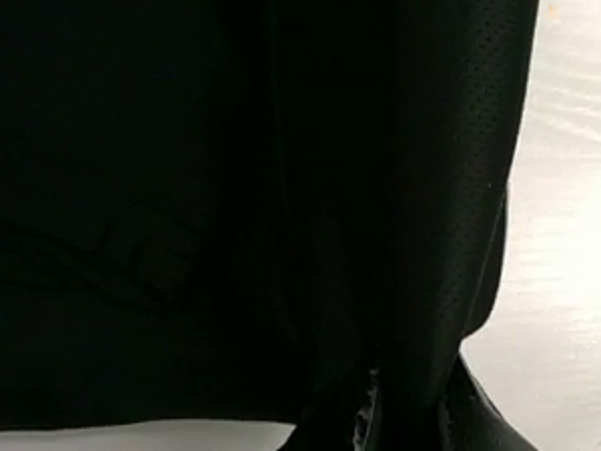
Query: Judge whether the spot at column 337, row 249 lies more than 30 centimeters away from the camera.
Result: Nope.
